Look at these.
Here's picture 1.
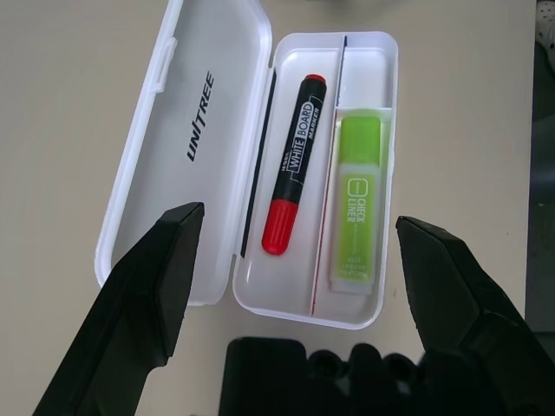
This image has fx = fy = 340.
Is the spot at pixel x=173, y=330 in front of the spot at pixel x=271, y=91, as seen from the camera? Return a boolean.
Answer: True
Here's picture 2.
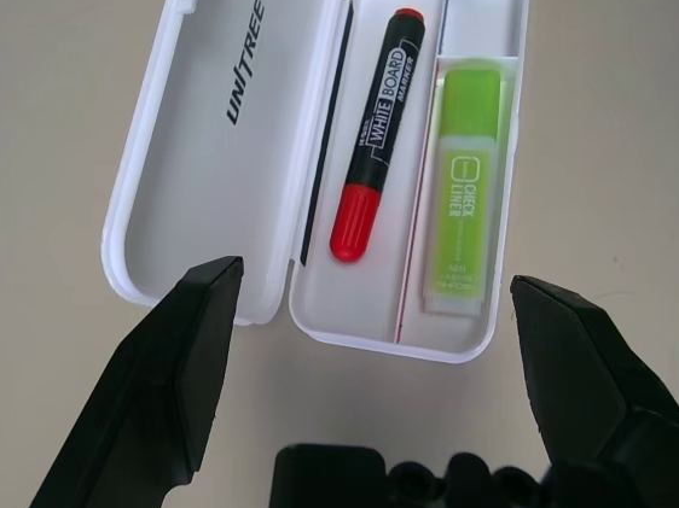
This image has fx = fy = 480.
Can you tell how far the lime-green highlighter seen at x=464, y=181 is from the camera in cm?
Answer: 20.5
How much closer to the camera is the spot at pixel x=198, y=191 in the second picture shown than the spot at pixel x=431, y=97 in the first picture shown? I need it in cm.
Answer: 5.8
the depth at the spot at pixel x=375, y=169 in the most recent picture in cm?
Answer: 21.4
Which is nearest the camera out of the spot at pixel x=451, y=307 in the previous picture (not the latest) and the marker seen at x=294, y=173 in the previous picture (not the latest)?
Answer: spot at pixel x=451, y=307 in the previous picture (not the latest)
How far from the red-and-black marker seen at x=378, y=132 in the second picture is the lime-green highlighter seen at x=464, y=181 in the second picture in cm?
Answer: 4.5
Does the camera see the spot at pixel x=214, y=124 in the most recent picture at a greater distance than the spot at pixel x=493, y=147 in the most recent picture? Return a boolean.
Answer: False
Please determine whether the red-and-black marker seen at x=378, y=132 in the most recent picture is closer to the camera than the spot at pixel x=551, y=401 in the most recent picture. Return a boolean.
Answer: False
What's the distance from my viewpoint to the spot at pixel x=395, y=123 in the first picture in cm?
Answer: 22.1
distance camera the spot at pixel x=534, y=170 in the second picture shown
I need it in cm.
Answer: 21.1
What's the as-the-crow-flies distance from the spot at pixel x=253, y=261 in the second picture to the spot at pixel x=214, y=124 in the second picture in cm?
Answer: 5.5
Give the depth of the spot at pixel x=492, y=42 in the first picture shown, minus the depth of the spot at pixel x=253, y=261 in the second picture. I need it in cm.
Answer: 3.3
